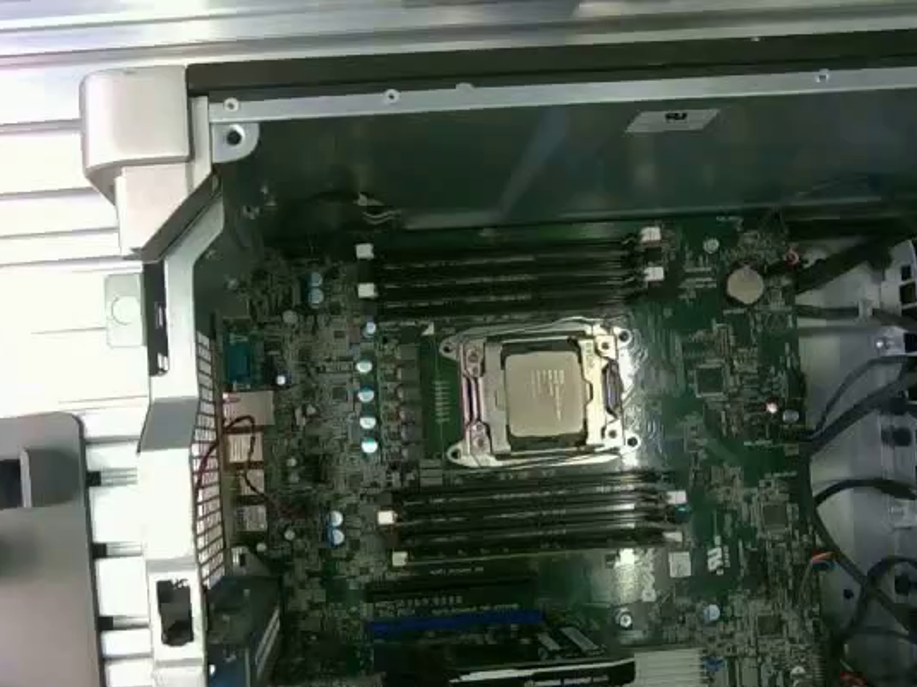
- What's the square CPU socket at <547, 393>'s width?
- 1.6 inches
- Estimate the distance between the camera and the square CPU socket at <547, 393>.
- 13.8 inches
